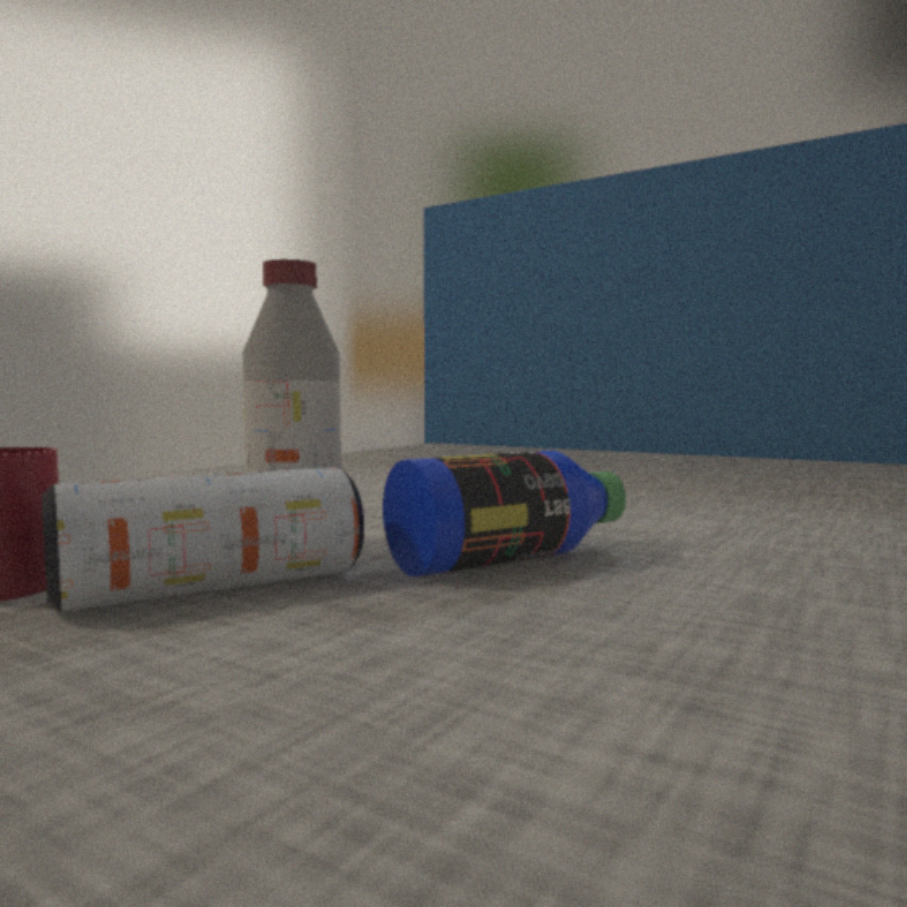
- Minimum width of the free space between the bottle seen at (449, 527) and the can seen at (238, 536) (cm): 2.1
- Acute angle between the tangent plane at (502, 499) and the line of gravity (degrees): 19
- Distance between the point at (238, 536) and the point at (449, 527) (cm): 9.4
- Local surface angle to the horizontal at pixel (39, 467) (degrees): 90
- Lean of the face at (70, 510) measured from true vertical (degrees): 43
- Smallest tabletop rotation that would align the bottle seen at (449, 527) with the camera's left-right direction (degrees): 31
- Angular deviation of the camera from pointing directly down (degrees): 85
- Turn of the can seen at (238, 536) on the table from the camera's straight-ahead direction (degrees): 60
